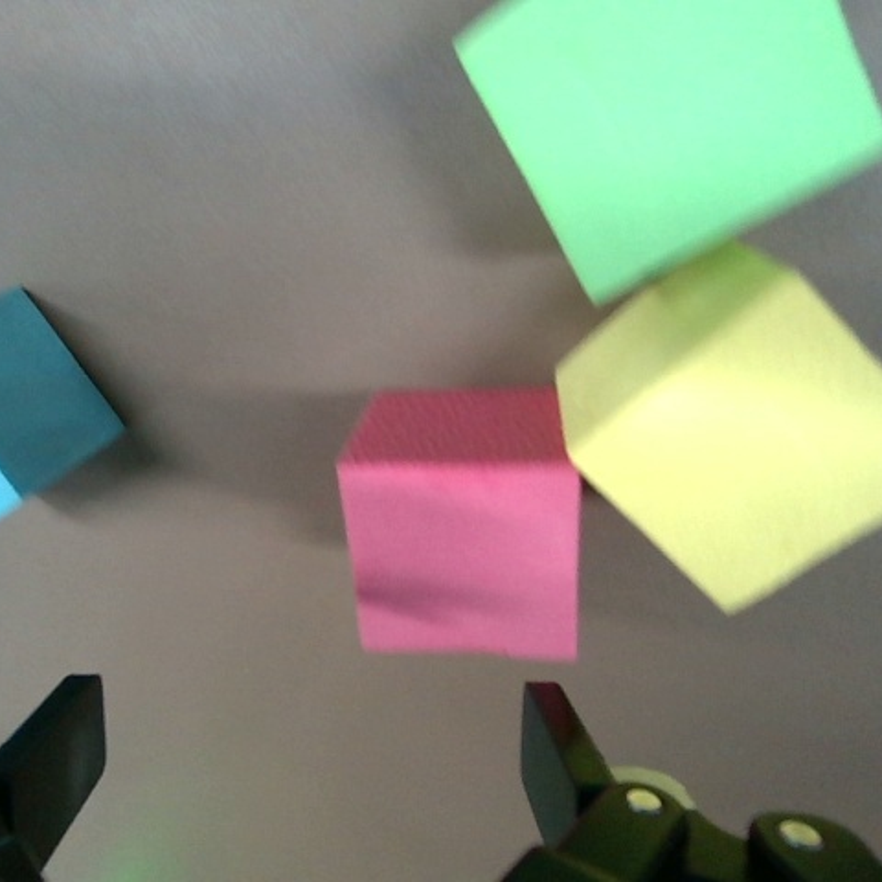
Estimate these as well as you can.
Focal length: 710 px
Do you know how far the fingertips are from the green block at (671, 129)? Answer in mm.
roughly 145 mm
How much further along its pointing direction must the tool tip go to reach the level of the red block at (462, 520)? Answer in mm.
roughly 21 mm
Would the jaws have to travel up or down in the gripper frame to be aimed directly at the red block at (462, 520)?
up
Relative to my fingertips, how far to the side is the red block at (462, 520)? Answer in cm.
4 cm to the right
